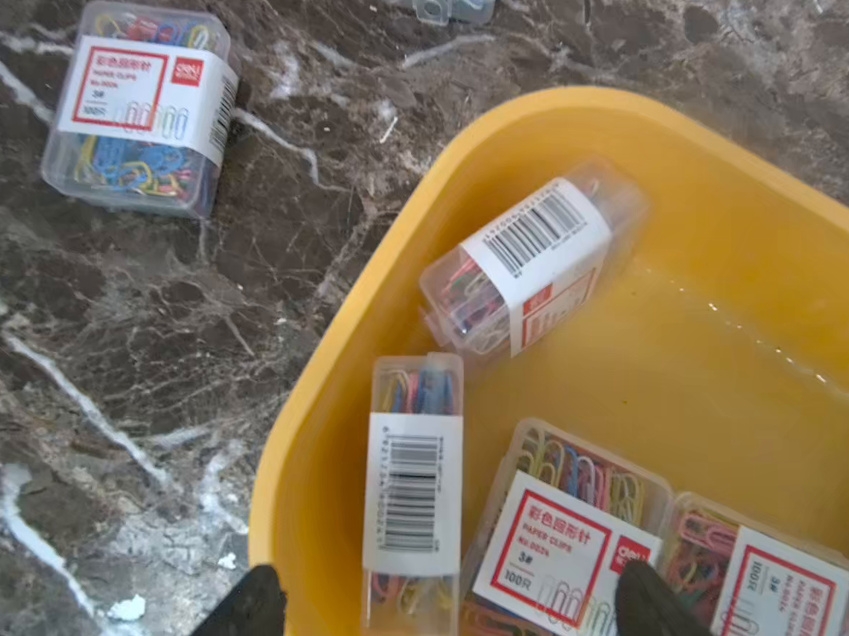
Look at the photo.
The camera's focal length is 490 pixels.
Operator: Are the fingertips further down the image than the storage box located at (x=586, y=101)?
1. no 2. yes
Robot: 2
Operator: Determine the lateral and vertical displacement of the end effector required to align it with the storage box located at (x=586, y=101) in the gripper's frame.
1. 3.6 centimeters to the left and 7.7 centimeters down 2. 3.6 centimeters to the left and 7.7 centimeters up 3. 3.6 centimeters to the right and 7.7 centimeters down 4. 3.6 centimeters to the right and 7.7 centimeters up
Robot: 4
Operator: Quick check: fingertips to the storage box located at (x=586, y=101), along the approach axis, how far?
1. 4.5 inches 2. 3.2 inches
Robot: 2
